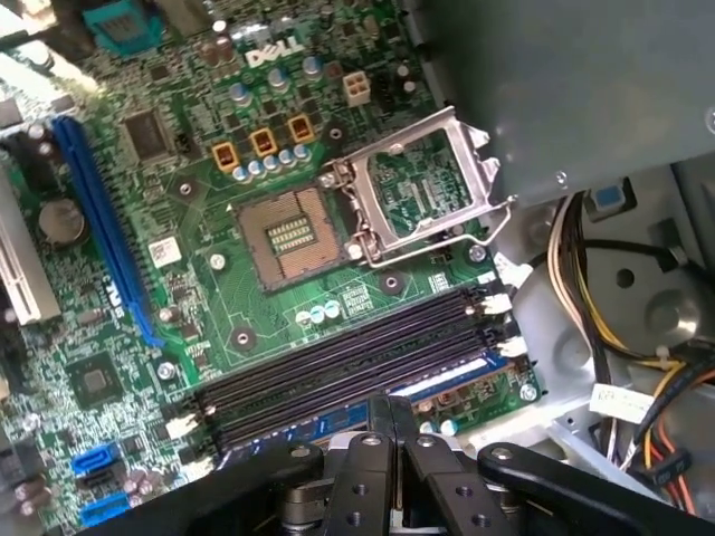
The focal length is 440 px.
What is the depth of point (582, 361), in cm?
22.5
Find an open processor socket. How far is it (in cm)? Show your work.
Pixel: (292, 235)
Edge pixels: (274, 195), (306, 278)
Size in the image = sqrt((306 - 274)^2 + (278 - 195)^2) = 89 px
True size ≈ 4.1 cm
Distance = focal length * true size / size in the image = 440 * 4.1 / 89 = 20.3 cm
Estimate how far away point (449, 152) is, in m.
0.209
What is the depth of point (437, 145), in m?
0.209
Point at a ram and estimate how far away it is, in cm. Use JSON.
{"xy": [453, 383], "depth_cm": 18.1}
